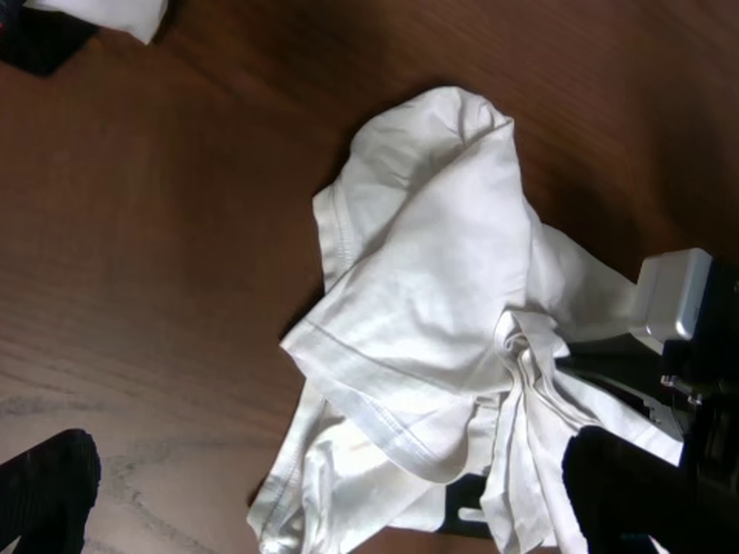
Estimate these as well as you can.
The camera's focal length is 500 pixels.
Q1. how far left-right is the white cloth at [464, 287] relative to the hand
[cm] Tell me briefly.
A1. 8.2 centimeters right, more or less.

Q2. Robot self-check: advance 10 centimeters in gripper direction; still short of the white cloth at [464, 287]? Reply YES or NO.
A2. YES

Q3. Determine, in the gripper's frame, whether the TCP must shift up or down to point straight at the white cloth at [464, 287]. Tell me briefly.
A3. Move down.

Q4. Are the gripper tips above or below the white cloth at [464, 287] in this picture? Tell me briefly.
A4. The gripper tips appear below the white cloth at [464, 287] in the picture.

